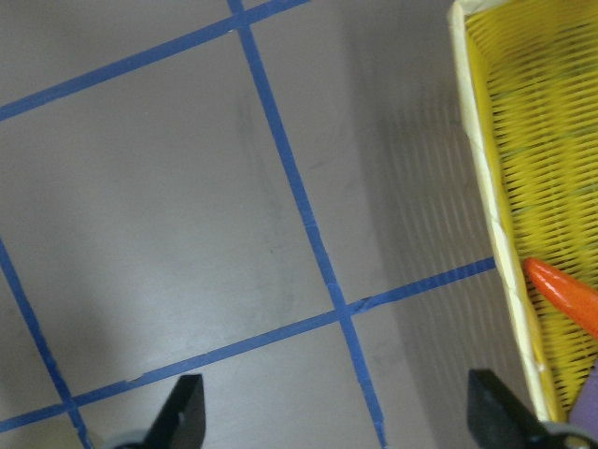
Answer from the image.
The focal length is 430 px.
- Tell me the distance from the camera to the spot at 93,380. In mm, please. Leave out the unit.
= 364
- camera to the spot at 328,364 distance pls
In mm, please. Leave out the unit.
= 359
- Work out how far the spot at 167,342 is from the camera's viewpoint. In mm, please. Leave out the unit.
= 358
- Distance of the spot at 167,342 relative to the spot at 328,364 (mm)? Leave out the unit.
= 134
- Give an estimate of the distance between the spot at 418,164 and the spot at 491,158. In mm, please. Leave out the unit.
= 66
